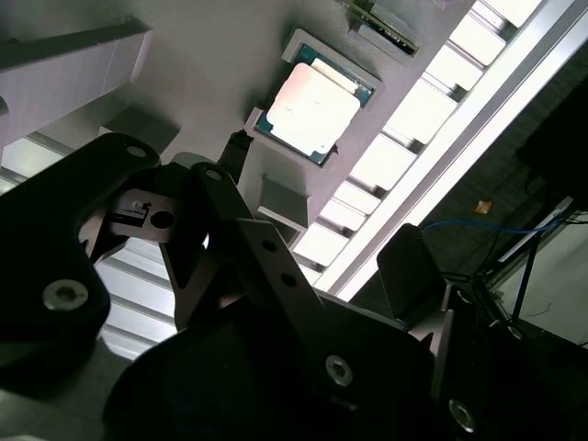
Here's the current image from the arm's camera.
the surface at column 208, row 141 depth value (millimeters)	231
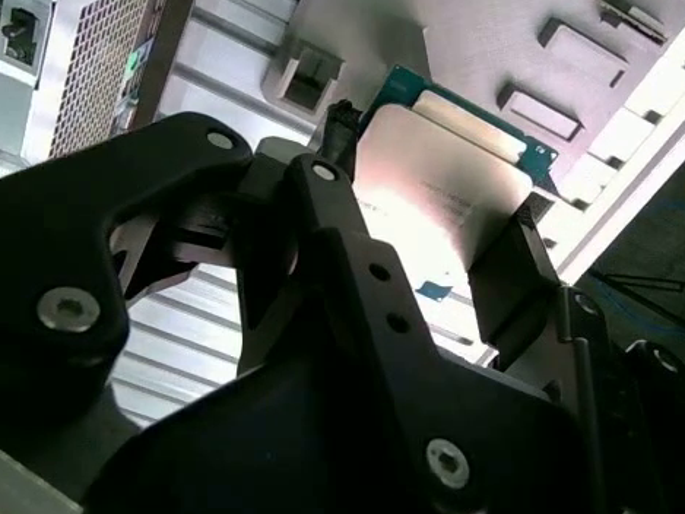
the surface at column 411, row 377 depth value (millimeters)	73
